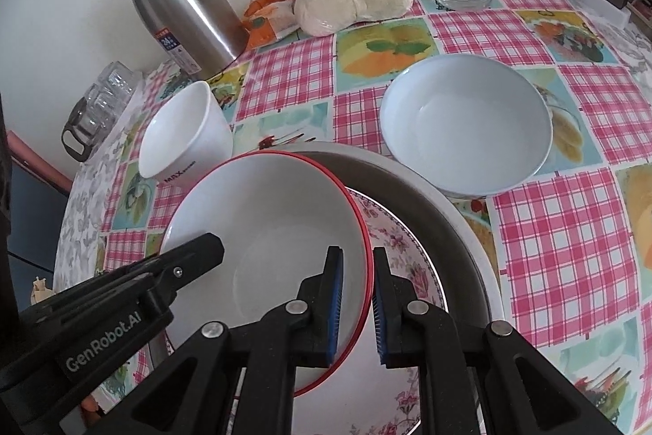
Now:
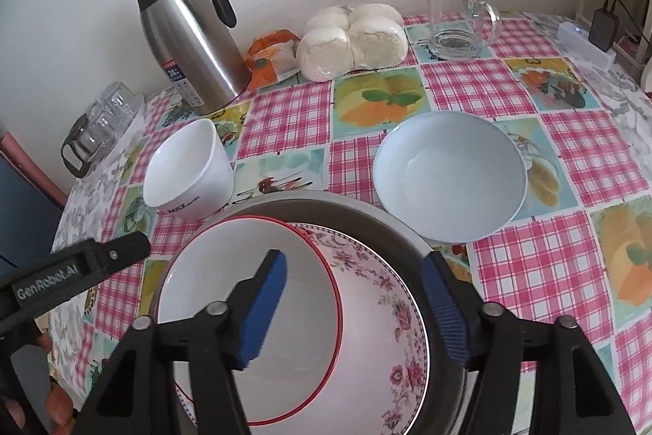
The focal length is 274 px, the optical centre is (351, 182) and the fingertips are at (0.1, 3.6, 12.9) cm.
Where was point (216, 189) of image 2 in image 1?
[213, 151]
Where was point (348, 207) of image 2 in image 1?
[354, 158]
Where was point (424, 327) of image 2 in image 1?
[444, 295]
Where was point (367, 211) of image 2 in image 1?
[376, 162]
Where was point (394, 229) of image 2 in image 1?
[407, 181]
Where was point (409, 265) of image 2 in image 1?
[425, 222]
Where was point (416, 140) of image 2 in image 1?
[428, 85]
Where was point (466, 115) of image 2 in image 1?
[481, 59]
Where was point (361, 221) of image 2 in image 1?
[370, 174]
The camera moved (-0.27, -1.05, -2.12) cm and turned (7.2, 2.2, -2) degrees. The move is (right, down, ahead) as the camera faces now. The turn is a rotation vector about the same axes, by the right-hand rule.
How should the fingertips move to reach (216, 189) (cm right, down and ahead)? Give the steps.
Match in image 1: (213, 151)
Lens distortion: significant, but it mostly cancels in the depth
With the camera's turn undone = (213, 151) rotated by (-7.2, -2.2, 2) degrees = (201, 180)
Shift in x = 201 − 216 = -15 px
Pixels from centre = 201 − 351 = -150 px
Depth = (focal length × move right − pixels from centre × move ahead) / shift = (274 × (-0.27) − (-150) × (-2.12)) / (-15) = (-73.98 − 318) / (-15) = -391.98 / (-15) = 26.1 cm
Right of the camera ≈ -14.1 cm
Down from the camera ≈ 0.7 cm
From the fingertips = (right, down, depth) − fingertips = (-14.1, 0.7, 26.1) − (0.1, 3.6, 12.9) = (-14.2, -2.9, 13.2) cm
Between the fingers? no
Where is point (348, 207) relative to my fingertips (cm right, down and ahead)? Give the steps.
Match in image 1: (354, 158)
Lens distortion: small
With the camera's turn undone = (354, 158) rotated by (-7.2, -2.2, 2) degrees = (344, 192)
Shift in y = 192 − 207 = -15 px
Pixels from centre = 192 − 182 = 10 px
Depth = (focal length × move down − pixels from centre × move ahead) / shift = (274 × (-1.05) − 10 × (-2.12)) / (-15) = (-287.7 − (-21.2)) / (-15) = -266.5 / (-15) = 17.8 cm
Right of the camera = (x − centre x) × depth / focal length = (348 − 351) × 17.8 / 274 = -0.2 cm
Down from the camera = (y − centre y) × depth / focal length = (207 − 182) × 17.8 / 274 = 1.6 cm
From the fingertips = (right, down, depth) − fingertips = (-0.2, 1.6, 17.8) − (0.1, 3.6, 12.9) = (-0.3, -2.0, 4.9) cm
Between the fingers? no
